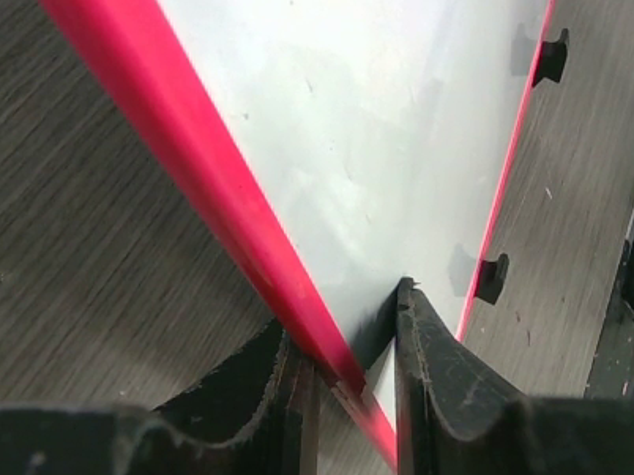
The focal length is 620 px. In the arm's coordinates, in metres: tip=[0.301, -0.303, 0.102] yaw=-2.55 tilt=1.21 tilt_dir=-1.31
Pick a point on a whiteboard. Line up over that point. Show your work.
Whiteboard: at (366, 32)
Spot straight below the gripper: (353, 300)
Gap right in the image: about -0.026 m, ignoring height (the point only appears right of the landing spot because of the viewpoint)
Gap up in the image: about 0.047 m
Image right, in the arm's axes = (cos(yaw), sin(yaw)) = (cos(-2.55), sin(-2.55)) = (-0.830, -0.558)
Image up, in the arm's axes = (-sin(yaw), cos(yaw)) = (0.558, -0.830)
Move = gap right * image right + gap up * image up = -0.026 * (-0.830, -0.558) + 0.047 * (0.558, -0.830) = (0.048, -0.025) m
New position = tip + move = (0.301, -0.303) + (0.048, -0.025) = (0.349, -0.328) m
Distance to move = sqrt(0.048^2 + (-0.025)^2) = 0.054 m
Lined up already (within 0.02 m)? 0.054 >= 0.02, so no
